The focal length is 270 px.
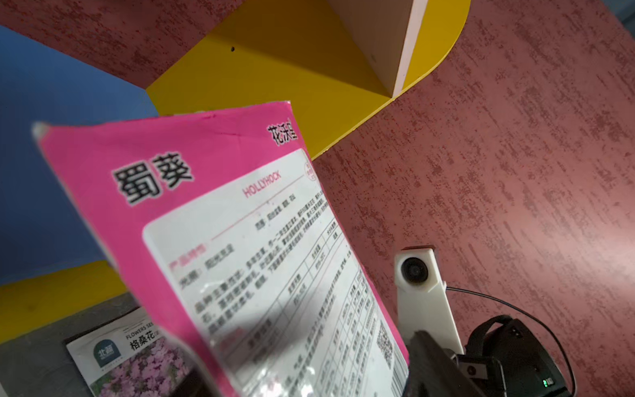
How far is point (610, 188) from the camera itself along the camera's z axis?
1.813 feet

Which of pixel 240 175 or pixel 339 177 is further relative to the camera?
pixel 339 177

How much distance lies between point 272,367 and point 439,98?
671mm

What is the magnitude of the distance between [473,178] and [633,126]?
32.2cm

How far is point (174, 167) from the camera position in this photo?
0.062m

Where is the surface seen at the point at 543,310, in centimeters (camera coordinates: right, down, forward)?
(48.8, 22.6, 58.2)

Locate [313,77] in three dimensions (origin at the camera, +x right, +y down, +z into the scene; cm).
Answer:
(-0.4, -13.5, 32.0)

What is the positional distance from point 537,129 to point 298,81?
1.849ft

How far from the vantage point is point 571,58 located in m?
0.564

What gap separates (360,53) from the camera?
1.006ft

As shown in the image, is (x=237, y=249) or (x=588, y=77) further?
(x=588, y=77)

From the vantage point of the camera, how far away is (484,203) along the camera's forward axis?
0.604 metres

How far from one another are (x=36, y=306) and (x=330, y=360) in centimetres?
31.2

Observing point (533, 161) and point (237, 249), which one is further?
point (533, 161)

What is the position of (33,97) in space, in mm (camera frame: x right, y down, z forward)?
(-218, -73, 213)

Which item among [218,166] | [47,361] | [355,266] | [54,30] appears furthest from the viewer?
[54,30]

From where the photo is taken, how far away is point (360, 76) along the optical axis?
30.7 centimetres

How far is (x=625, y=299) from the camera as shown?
551 millimetres

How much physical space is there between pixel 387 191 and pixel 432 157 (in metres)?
0.127

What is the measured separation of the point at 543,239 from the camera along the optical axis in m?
0.580

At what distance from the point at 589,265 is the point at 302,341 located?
750mm

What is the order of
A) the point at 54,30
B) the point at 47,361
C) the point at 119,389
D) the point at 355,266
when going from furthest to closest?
1. the point at 54,30
2. the point at 119,389
3. the point at 47,361
4. the point at 355,266

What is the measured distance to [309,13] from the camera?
0.319m
